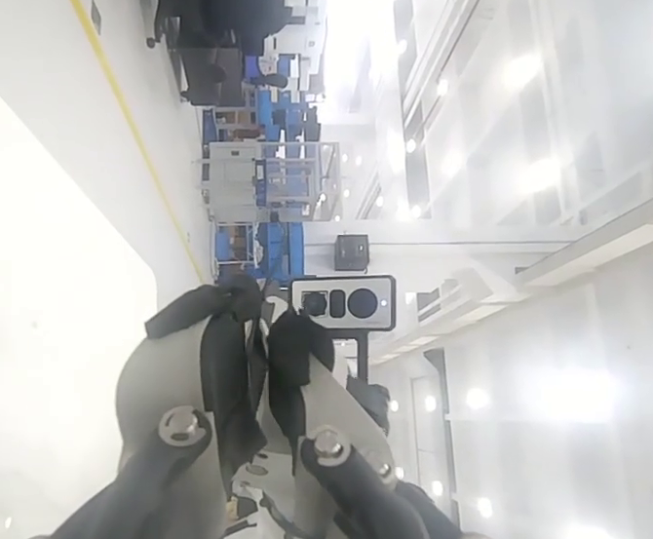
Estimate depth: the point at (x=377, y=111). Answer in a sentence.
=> The point at (x=377, y=111) sits 256 in from the camera.
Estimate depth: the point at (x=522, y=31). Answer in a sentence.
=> The point at (x=522, y=31) sits 219 in from the camera.
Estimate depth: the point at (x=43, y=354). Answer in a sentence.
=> The point at (x=43, y=354) sits 15 in from the camera.
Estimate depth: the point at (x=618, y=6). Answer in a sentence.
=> The point at (x=618, y=6) sits 189 in from the camera.
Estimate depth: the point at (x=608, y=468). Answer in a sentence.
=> The point at (x=608, y=468) sits 169 in from the camera.
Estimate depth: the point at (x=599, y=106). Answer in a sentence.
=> The point at (x=599, y=106) sits 191 in from the camera.
